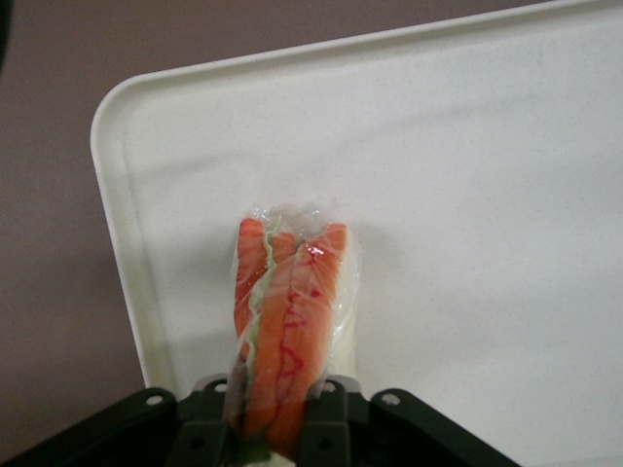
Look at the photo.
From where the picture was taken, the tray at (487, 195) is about 20.0 centimetres away.
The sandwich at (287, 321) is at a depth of 12.7 centimetres.
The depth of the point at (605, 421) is 21.3 centimetres.
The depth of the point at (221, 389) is 11.6 centimetres.
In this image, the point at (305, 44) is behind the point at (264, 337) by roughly 7.0 centimetres.
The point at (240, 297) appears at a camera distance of 14.8 centimetres.
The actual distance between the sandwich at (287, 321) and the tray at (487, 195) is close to 13.4 centimetres.
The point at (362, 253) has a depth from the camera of 20.5 centimetres.
